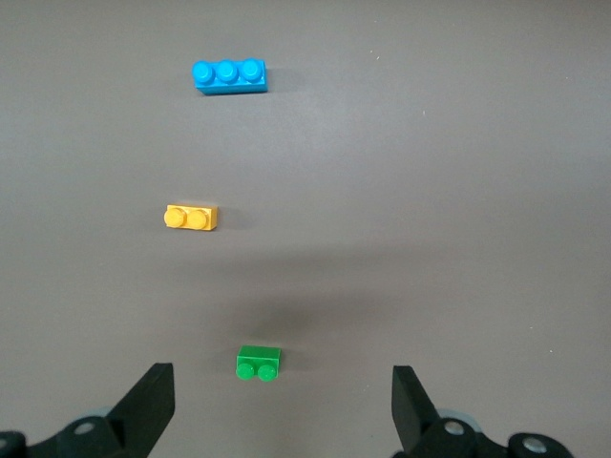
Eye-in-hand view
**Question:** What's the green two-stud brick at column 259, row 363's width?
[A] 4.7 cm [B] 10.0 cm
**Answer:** A

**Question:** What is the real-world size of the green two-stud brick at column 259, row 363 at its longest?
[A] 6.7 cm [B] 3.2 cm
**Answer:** A

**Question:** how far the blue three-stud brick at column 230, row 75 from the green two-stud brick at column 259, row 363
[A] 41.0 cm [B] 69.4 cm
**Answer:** A

